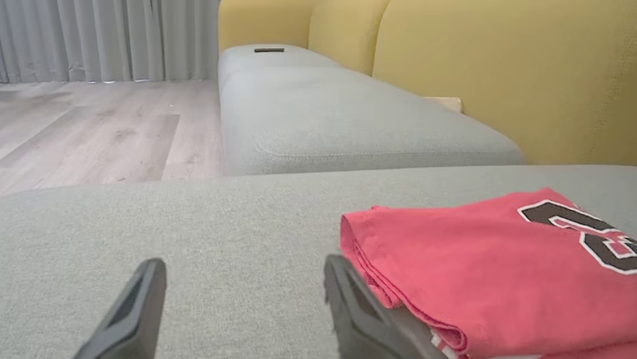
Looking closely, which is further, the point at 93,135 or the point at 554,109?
the point at 93,135

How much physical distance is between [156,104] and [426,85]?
1933mm

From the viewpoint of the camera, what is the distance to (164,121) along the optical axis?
2.258 m

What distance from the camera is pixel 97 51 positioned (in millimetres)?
3448

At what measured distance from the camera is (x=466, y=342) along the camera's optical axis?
0.734 feet

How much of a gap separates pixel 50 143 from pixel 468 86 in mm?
1783

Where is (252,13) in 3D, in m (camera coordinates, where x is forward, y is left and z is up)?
(2.863, 0.458, 1.128)

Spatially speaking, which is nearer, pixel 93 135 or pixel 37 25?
pixel 93 135

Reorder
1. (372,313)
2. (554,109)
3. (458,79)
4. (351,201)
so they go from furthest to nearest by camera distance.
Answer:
(458,79), (554,109), (351,201), (372,313)

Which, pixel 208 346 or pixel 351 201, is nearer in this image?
pixel 208 346

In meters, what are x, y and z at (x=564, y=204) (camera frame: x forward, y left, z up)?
(0.367, -0.200, -0.022)

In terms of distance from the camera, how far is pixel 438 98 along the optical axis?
126.2 centimetres

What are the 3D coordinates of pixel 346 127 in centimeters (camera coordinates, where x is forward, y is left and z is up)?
(84.0, -5.1, 10.1)

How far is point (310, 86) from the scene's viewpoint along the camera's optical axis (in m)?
1.192

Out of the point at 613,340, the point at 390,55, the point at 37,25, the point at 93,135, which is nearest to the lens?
the point at 613,340

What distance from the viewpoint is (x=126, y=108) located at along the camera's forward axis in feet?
8.312

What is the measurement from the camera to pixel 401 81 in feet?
5.059

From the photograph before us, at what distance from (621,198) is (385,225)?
0.341m

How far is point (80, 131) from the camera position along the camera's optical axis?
200.2 centimetres

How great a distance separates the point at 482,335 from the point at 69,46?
4.098 meters

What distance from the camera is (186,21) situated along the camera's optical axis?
140.81 inches

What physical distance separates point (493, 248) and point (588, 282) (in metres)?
0.059

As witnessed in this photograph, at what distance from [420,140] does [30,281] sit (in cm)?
70.7
